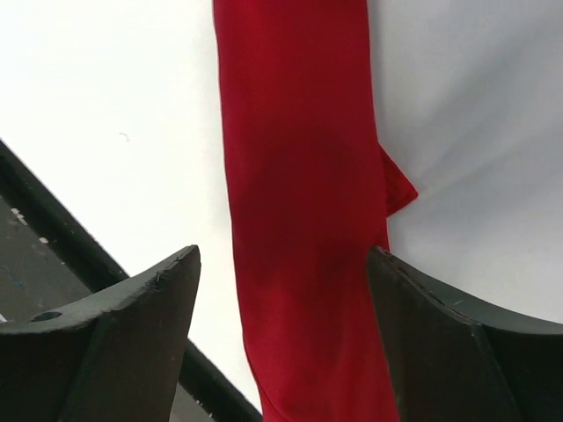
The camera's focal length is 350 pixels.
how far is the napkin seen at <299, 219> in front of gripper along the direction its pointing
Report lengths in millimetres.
13 mm.

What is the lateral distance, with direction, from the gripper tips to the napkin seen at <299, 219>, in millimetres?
7 mm to the right.

